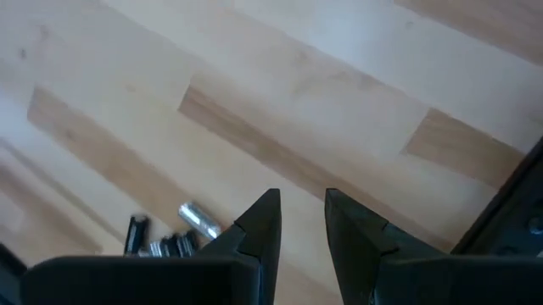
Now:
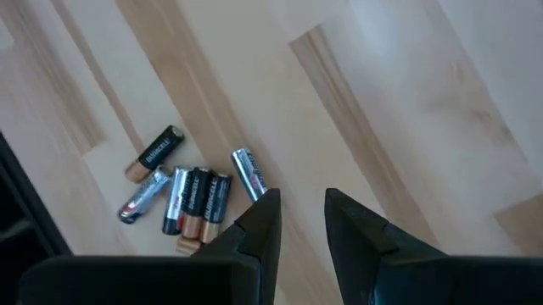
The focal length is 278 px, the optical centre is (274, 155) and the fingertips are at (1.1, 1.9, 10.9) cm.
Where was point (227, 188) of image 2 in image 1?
[190, 241]
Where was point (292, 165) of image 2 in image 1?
[228, 196]
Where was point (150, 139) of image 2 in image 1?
[126, 232]
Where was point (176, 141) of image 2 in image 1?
[142, 225]
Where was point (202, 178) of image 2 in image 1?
[170, 243]
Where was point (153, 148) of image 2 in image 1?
[129, 238]
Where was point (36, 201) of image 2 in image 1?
out of view
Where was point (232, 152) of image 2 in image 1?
[179, 210]
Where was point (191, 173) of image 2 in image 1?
[161, 243]
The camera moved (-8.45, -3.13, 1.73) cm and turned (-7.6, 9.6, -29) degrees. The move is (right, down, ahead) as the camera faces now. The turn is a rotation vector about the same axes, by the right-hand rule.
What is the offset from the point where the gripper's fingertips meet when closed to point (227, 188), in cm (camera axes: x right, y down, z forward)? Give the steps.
Match in image 1: (190, 241)
Lens distortion: small
Without the rotation = (190, 241) rotated by (7.6, -9.6, 29) degrees = (116, 143)
Disparity in x = 116 − 227 = -111 px
Pixels from centre = 116 − 274 = -158 px
Depth = (focal length × move right − pixels from centre × move ahead) / disparity = (278 × (-8.45) − (-158) × 1.73) / (-111) = (-2349.1 − (-273.34)) / (-111) = -2075.76 / (-111) = 18.7 cm
Right of the camera = (x − centre x) × depth / focal length = (227 − 274) × 18.7 / 278 = -3.2 cm
Down from the camera = (y − centre y) × depth / focal length = (188 − 155) × 18.7 / 278 = 2.2 cm
Offset = (right, down, depth) − fingertips = (-3.2, 2.2, 18.7) − (1.1, 1.9, 10.9) = (-4.3, 0.3, 7.8) cm
Between the fingers? no
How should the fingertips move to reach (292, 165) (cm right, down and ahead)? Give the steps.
Match in image 1: (228, 196)
Lens distortion: small
Without the rotation = (228, 196) rotated by (7.6, -9.6, 29) degrees = (175, 121)
Disparity in x = 175 − 292 = -117 px
Pixels from centre = 175 − 274 = -99 px
Depth = (focal length × move right − pixels from centre × move ahead) / disparity = (278 × (-8.45) − (-99) × 1.73) / (-117) = (-2349.1 − (-171.27)) / (-117) = -2177.83 / (-117) = 18.6 cm
Right of the camera = (x − centre x) × depth / focal length = (292 − 274) × 18.6 / 278 = 1.2 cm
Down from the camera = (y − centre y) × depth / focal length = (165 − 155) × 18.6 / 278 = 0.7 cm
Offset = (right, down, depth) − fingertips = (1.2, 0.7, 18.6) − (1.1, 1.9, 10.9) = (0.1, -1.2, 7.7) cm
Between the fingers? no
